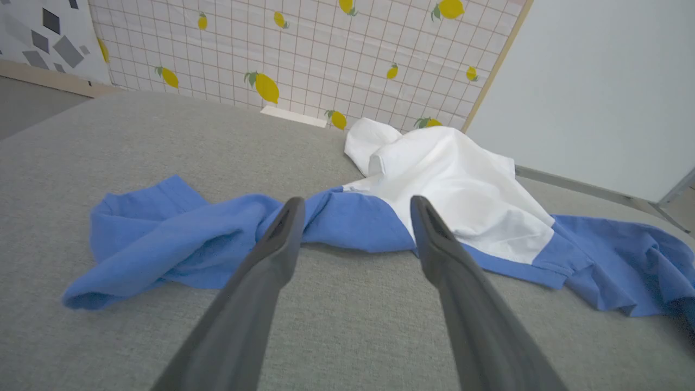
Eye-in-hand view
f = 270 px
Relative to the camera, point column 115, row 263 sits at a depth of 0.144 m.
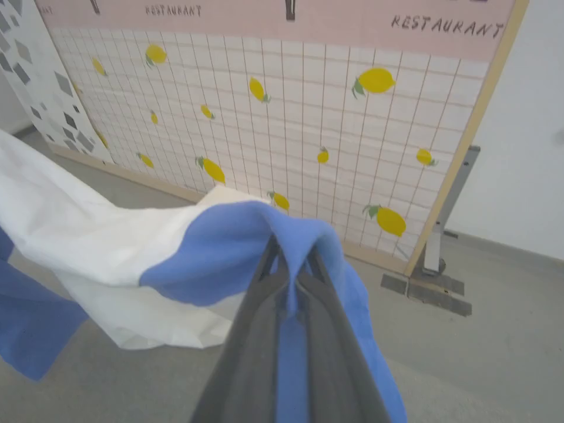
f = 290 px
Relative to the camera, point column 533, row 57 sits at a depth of 0.589 m.
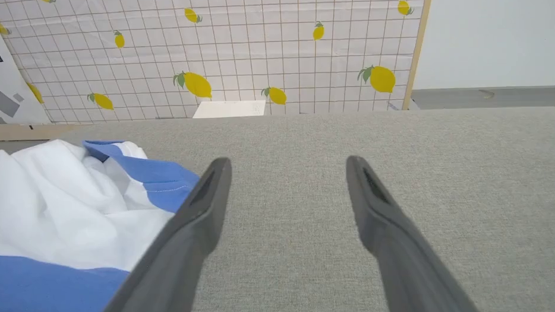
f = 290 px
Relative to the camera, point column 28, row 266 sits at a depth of 0.185 m.
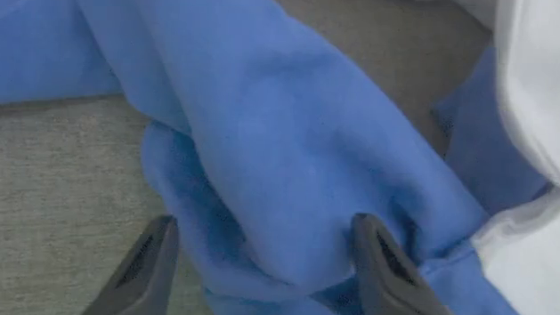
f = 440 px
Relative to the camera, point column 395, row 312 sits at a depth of 0.089 m.
